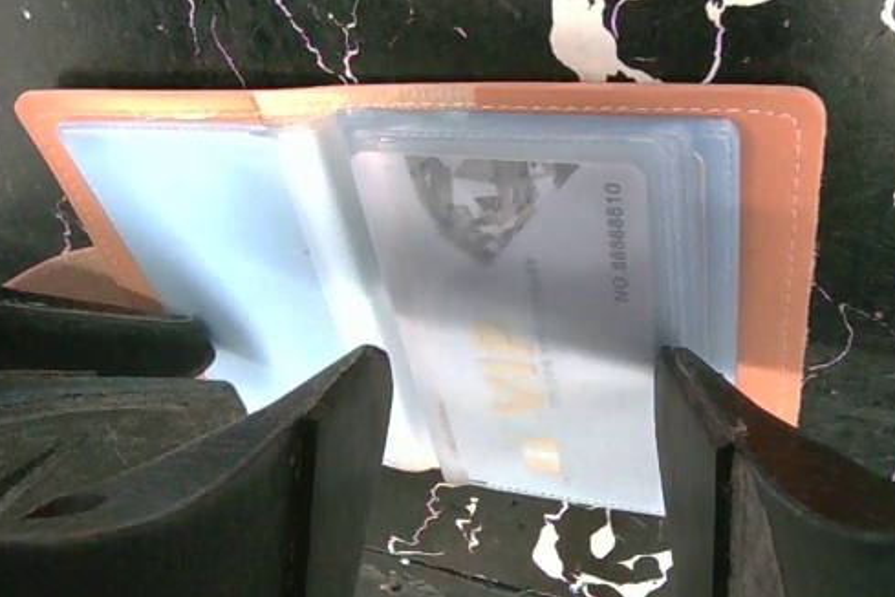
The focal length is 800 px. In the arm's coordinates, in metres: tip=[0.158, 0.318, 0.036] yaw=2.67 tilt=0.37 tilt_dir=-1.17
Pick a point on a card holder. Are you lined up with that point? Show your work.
Card holder: pixel (262, 198)
Going straight down, the gripper lands at: (529, 335)
Gap right in the picture ≈ -0.057 m
Gap up in the picture ≈ 0.019 m
Picture right, in the arm's axes = (cos(yaw), sin(yaw)) = (cos(2.67), sin(2.67)) = (-0.891, 0.454)
Picture up, in the arm's axes = (-sin(yaw), cos(yaw)) = (-0.454, -0.891)
Move = gap right · picture right + gap up · picture up = -0.057 · (-0.891, 0.454) + 0.019 · (-0.454, -0.891) = (0.042, -0.043) m
New position = tip + move = (0.158, 0.318) + (0.042, -0.043) = (0.200, 0.275) m
Length of the move = √(0.042² + (-0.043)²) = 0.060 m
Lined up (within 0.02 m)? 0.060 ≥ 0.02, so no
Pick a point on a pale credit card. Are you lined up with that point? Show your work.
Pale credit card: pixel (509, 238)
Going straight down, the gripper lands at: (529, 335)
Gap right in the picture ≈ -0.004 m
Gap up in the picture ≈ 0.023 m
Picture right, in the arm's axes = (cos(yaw), sin(yaw)) = (cos(2.67), sin(2.67)) = (-0.891, 0.454)
Picture up, in the arm's axes = (-sin(yaw), cos(yaw)) = (-0.454, -0.891)
Move = gap right · picture right + gap up · picture up = -0.004 · (-0.891, 0.454) + 0.023 · (-0.454, -0.891) = (-0.007, -0.022) m
New position = tip + move = (0.158, 0.318) + (-0.007, -0.022) = (0.151, 0.296) m
Length of the move = √((-0.007)² + (-0.022)²) = 0.023 m
Lined up (within 0.02 m)? 0.023 ≥ 0.02, so no
